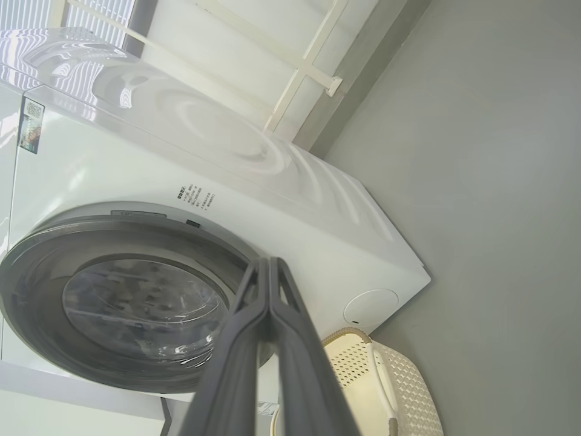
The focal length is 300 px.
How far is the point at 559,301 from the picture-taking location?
381mm

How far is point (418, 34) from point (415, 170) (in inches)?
18.55

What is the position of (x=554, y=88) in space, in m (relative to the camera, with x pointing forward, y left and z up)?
(0.491, -0.416, 0.204)

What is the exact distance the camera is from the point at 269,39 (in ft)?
3.270

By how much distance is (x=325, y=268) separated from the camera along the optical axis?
1.625ft

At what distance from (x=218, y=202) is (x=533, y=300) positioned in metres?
0.435

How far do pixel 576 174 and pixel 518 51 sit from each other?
30.2 centimetres

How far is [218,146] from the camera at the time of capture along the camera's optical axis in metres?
0.483

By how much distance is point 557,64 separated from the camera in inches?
19.70

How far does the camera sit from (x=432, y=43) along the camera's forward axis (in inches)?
32.63

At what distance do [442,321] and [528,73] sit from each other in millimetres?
457

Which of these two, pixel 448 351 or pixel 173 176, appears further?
pixel 448 351

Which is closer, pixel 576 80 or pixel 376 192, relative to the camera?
pixel 576 80

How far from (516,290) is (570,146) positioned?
0.710 feet

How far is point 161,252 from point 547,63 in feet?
2.270

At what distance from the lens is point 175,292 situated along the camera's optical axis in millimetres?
519

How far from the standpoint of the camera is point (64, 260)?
39.8 cm

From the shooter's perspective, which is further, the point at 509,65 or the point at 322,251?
the point at 509,65

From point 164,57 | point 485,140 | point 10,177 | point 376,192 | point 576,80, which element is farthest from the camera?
point 164,57

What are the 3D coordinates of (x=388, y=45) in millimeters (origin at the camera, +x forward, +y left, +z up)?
(940, -301, 535)

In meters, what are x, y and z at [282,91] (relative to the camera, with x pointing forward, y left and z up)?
(1.105, 0.033, 0.476)

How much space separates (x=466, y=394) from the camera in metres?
0.431

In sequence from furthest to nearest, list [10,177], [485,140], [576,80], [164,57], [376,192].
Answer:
[164,57]
[376,192]
[485,140]
[576,80]
[10,177]
